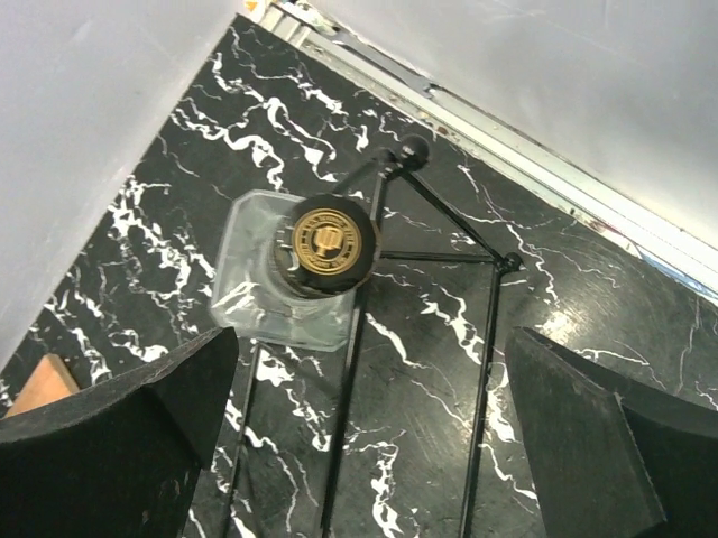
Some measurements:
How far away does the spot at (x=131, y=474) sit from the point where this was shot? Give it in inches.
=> Approx. 3.4 in
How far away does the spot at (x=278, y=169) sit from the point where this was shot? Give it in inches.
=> Approx. 17.6 in
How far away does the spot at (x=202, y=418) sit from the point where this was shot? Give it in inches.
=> Approx. 4.8 in
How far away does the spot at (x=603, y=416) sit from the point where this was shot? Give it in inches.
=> Approx. 3.3 in
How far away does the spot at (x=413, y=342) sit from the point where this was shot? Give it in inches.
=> Approx. 14.0 in
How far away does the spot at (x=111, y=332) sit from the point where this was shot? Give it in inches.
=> Approx. 19.9 in
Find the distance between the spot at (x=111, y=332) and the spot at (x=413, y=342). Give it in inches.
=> Approx. 13.0 in
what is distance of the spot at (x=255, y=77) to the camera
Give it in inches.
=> Approx. 19.1 in
